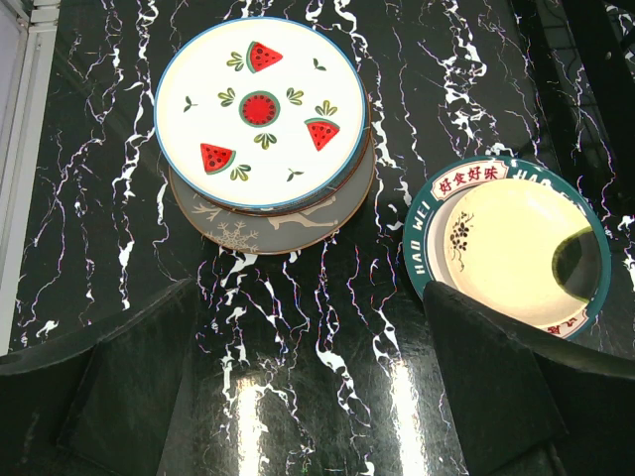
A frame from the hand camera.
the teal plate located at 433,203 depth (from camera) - 39.8 centimeters
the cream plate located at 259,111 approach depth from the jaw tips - 27.0 centimeters
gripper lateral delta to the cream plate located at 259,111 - 6.0 centimeters left
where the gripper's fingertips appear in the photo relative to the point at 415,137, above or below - below
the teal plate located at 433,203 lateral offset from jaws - 11.8 centimeters right
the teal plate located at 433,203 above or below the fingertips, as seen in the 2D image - above
